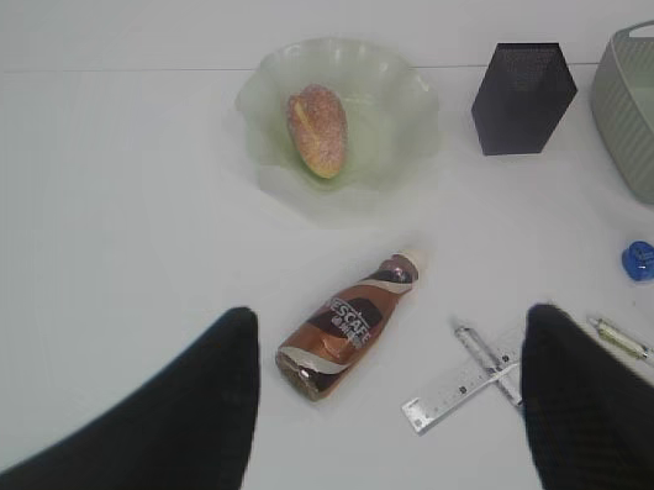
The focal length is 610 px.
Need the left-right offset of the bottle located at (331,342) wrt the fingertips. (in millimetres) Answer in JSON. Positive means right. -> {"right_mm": -45}
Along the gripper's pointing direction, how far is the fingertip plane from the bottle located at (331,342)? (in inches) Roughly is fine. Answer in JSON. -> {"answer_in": 13}
